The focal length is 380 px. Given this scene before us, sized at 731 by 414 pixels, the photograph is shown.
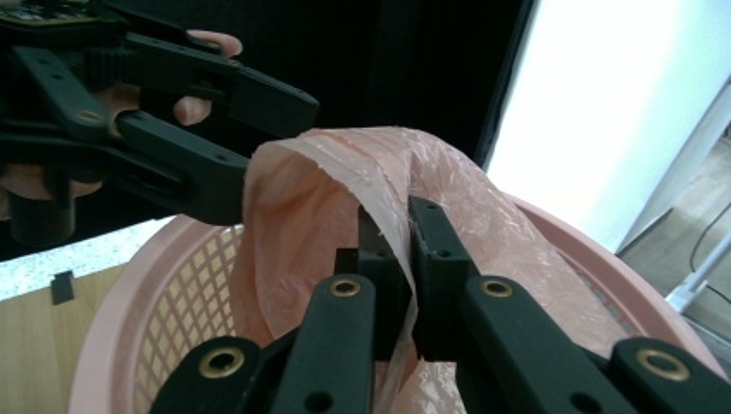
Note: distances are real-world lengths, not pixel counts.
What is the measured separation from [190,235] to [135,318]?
5.7cm

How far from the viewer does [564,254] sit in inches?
9.37

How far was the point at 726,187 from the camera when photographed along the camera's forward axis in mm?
2531

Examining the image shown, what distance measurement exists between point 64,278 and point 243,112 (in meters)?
0.461

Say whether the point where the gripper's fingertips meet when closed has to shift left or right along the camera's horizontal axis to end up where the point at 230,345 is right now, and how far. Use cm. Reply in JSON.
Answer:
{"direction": "left", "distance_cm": 3.0}

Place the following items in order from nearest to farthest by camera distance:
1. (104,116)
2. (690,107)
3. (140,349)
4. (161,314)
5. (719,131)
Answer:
(104,116) → (140,349) → (161,314) → (690,107) → (719,131)

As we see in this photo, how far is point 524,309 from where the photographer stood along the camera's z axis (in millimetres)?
65

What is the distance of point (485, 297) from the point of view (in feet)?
0.224

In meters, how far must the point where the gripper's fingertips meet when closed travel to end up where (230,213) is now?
0.051

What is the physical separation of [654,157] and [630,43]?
43.3 cm

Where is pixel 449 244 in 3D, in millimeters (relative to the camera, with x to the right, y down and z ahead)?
(18, 8, 81)

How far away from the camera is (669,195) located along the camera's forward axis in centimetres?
176.3

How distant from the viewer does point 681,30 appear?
48.92 inches

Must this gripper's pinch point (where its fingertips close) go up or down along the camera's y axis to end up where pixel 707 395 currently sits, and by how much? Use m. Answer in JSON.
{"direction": "down", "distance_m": 0.018}

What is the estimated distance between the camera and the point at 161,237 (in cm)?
19.3

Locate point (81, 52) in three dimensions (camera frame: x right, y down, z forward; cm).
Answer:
(-11.3, -6.1, 14.9)

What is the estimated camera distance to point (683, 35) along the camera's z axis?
124.5cm

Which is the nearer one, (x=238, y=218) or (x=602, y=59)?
(x=238, y=218)

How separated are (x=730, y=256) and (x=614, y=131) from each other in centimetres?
98.8

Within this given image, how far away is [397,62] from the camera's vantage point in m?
1.472

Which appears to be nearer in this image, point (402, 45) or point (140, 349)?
point (140, 349)

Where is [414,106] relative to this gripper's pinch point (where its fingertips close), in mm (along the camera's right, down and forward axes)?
(203, -429, 1471)

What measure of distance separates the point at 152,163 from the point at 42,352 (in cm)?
42.7

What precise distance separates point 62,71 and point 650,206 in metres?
1.958

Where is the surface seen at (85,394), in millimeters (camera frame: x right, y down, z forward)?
(-93, 63, 125)

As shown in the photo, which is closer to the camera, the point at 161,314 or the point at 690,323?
the point at 161,314

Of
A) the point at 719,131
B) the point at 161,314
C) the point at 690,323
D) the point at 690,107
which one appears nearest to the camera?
the point at 161,314
